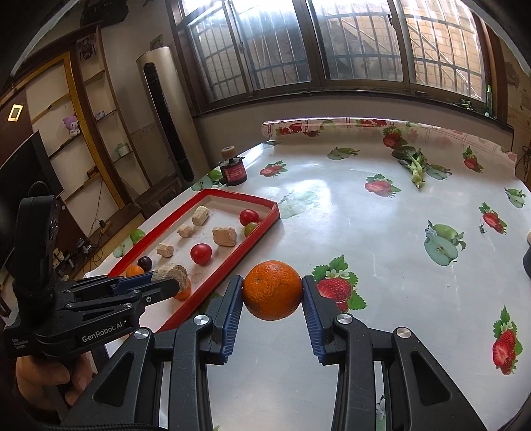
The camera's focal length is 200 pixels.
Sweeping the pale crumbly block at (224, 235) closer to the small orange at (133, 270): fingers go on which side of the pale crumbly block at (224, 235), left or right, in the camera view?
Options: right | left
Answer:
right
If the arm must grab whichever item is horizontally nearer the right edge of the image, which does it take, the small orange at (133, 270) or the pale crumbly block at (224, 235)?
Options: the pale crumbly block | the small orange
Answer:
the pale crumbly block
